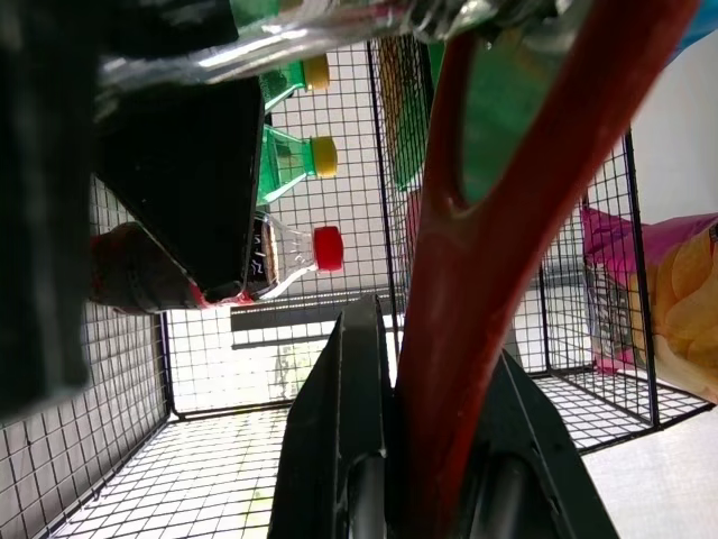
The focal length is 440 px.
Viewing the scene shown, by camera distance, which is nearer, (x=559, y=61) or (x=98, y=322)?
(x=559, y=61)

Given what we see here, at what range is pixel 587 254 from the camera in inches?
13.65

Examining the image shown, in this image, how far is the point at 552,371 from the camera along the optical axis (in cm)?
42.4

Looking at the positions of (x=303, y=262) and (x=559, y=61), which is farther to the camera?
(x=303, y=262)

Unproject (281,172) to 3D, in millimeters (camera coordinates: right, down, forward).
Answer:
(-54, -67, 312)

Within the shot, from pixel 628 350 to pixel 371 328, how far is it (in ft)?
0.933

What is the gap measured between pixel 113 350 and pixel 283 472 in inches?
10.51

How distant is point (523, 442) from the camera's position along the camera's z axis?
61 mm

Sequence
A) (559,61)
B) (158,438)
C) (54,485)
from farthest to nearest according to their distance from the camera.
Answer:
(158,438) → (54,485) → (559,61)

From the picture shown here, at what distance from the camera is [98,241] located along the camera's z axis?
0.847 ft

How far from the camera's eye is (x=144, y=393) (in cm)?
31.9

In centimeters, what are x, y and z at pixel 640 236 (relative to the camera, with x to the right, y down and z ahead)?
(17.6, -1.9, 27.6)

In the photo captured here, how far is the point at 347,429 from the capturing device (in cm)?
6.3

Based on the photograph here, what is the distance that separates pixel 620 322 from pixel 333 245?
0.204 metres

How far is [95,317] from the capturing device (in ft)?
0.867

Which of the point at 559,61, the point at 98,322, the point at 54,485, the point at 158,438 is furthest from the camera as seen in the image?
the point at 158,438

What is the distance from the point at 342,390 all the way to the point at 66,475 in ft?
0.751

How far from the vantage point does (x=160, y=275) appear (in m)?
0.248

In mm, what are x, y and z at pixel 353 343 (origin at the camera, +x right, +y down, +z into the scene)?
(-1, 13, 79)

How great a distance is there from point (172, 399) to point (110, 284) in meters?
0.149

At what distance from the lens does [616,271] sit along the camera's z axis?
30.6 centimetres

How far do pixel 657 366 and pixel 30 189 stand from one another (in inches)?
12.79
